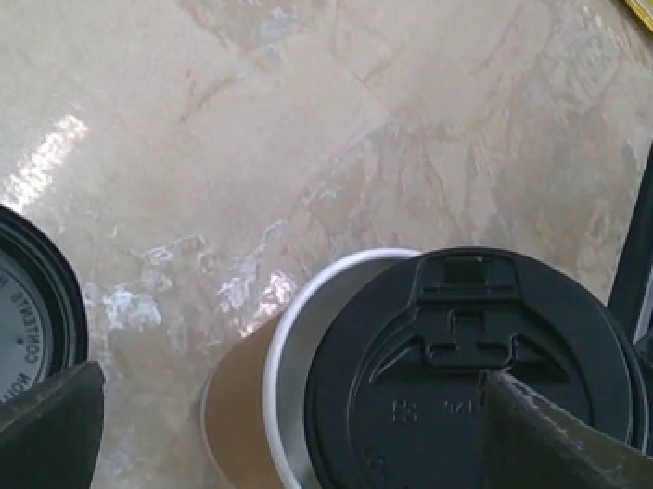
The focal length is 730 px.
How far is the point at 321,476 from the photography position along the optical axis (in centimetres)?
16.6

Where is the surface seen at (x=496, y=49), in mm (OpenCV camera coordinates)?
(93, -107, 398)

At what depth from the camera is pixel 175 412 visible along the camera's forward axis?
0.261m

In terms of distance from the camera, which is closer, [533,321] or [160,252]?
[533,321]

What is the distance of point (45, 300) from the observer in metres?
0.244

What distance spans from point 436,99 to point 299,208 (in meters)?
0.105

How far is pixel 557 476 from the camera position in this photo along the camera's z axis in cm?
10.1

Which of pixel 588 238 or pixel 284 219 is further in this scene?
pixel 588 238

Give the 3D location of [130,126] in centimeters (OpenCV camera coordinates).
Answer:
(-7.6, -4.6, 28.2)

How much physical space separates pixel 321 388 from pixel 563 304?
63 mm

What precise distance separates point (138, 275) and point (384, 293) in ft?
0.396

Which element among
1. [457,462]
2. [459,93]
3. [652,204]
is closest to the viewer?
[457,462]

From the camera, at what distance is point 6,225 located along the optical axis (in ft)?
0.772

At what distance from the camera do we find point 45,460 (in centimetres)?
11.5

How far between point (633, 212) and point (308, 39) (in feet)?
0.720

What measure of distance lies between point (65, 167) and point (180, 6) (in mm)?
90

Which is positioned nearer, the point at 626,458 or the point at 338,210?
the point at 626,458

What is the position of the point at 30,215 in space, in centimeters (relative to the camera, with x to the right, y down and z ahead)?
(-10.4, -1.0, 25.5)

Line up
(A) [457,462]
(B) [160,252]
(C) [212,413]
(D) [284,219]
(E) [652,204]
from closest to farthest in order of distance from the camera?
(A) [457,462]
(C) [212,413]
(B) [160,252]
(D) [284,219]
(E) [652,204]

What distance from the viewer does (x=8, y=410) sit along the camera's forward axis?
0.376 feet

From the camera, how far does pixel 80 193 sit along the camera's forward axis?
0.266 metres

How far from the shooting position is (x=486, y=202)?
36.4 cm

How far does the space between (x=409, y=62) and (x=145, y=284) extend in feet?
0.586
